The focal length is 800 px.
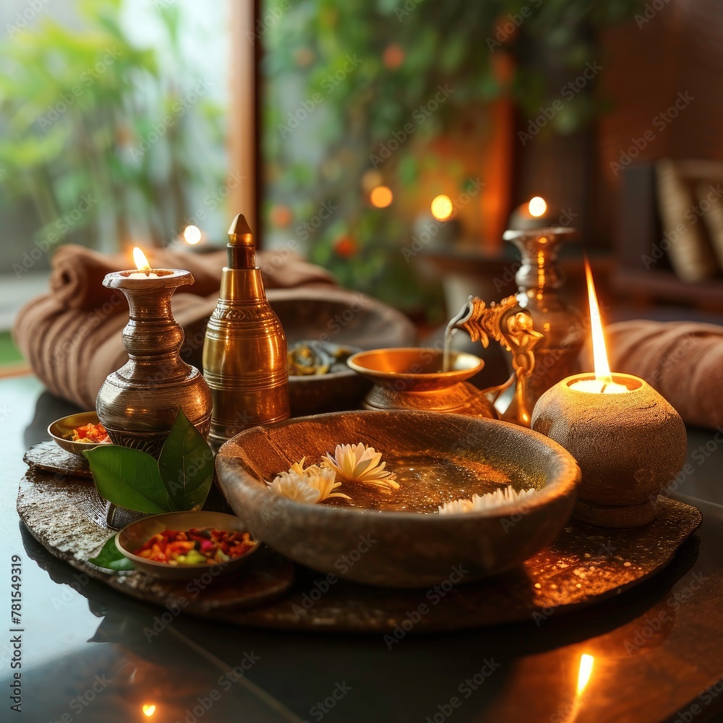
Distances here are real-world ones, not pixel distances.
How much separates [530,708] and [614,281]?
2.98 meters

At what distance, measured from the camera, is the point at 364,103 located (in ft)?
11.4

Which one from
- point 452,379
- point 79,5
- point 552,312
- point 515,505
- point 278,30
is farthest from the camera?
point 278,30

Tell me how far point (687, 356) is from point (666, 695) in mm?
747

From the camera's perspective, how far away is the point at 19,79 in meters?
2.45

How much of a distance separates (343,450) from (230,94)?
2.38m

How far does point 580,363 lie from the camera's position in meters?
1.39

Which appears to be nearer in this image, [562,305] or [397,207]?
[562,305]

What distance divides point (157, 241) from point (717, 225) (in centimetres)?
202

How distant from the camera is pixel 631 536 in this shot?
2.47 feet

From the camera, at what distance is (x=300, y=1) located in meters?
3.17

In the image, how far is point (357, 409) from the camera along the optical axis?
1037 millimetres

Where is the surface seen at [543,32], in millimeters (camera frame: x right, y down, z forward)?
(807, -1462, 3557)

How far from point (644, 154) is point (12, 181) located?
2.62 m

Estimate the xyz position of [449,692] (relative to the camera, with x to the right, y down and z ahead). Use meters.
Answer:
(0.06, 0.23, 0.55)

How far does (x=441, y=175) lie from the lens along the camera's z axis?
3688 mm

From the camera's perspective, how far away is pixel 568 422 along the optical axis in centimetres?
75

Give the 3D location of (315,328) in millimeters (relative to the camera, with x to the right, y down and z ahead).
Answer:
(-86, -62, 1499)

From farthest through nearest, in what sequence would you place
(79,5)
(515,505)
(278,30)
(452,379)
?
(278,30), (79,5), (452,379), (515,505)

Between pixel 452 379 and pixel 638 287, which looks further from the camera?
pixel 638 287

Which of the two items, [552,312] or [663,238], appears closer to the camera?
[552,312]

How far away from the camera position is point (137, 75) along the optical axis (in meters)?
2.65

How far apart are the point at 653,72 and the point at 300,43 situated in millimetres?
1548
